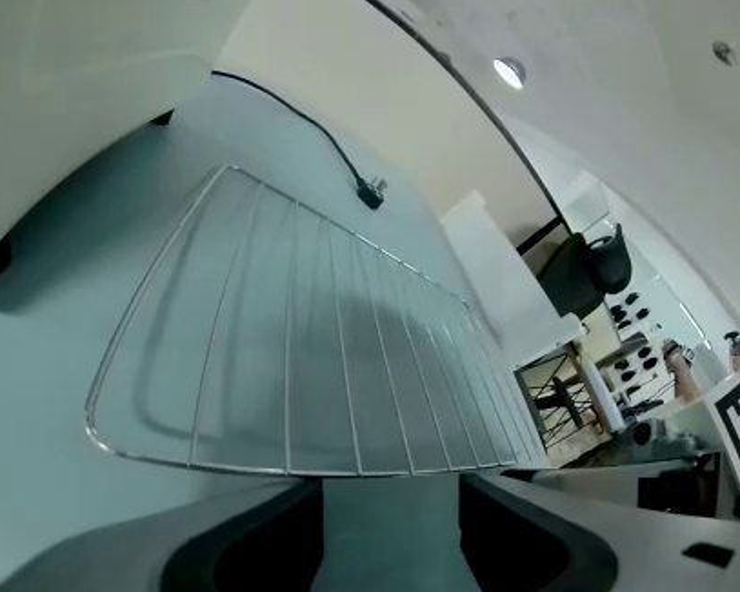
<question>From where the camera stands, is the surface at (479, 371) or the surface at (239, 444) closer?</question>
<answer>the surface at (239, 444)</answer>
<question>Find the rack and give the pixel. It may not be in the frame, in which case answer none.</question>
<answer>(297, 356)</answer>
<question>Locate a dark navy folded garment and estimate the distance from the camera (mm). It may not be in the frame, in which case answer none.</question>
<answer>none</answer>
